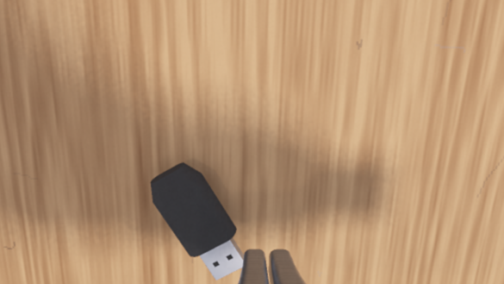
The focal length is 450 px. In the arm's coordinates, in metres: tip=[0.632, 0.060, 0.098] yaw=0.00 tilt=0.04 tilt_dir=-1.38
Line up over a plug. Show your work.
Plug: pixel (197, 218)
Spot straight below the gripper: (261, 222)
Offset right in the image ≈ -0.021 m
Offset up in the image ≈ 0.006 m
Image right, in the arm's axes = (cos(yaw), sin(yaw)) = (cos(0.00), sin(0.00)) = (1.000, 0.000)
Image up, in the arm's axes = (-sin(yaw), cos(yaw)) = (0.000, 1.000)
Move = offset right × image right + offset up × image up = -0.021 × (1.000, 0.000) + 0.006 × (0.000, 1.000) = (-0.021, 0.006) m
Target = tip + move = (0.632, 0.060) + (-0.021, 0.006) = (0.611, 0.066) m
Length of the move = √((-0.021)² + 0.006²) = 0.022 m
Already lined up (within 0.02 m)? 0.022 ≥ 0.02, so no
